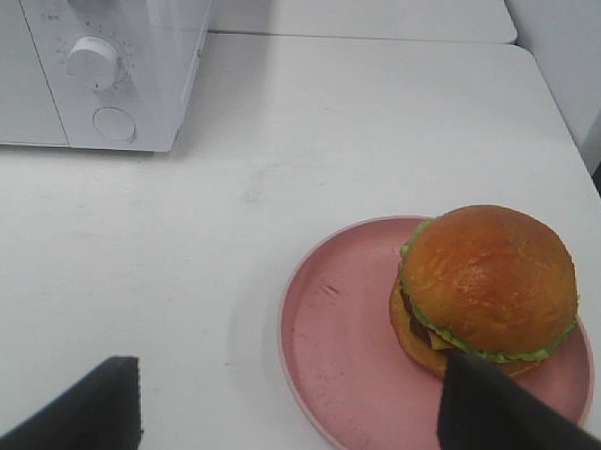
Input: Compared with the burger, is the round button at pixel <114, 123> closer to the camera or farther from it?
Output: Farther.
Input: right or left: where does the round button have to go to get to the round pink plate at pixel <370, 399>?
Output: Right.
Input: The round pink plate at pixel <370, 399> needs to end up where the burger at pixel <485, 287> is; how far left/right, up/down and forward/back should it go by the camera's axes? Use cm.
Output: 5.7 cm to the right / 7.9 cm up / 5.6 cm back.
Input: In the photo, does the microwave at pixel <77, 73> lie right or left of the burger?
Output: Left.
